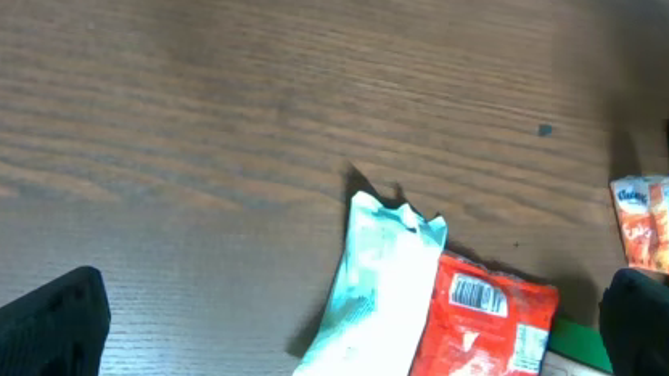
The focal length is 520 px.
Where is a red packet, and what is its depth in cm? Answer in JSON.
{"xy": [491, 312], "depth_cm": 36.2}
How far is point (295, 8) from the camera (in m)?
0.379
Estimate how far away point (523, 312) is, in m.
0.370
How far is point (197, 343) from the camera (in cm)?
33.0
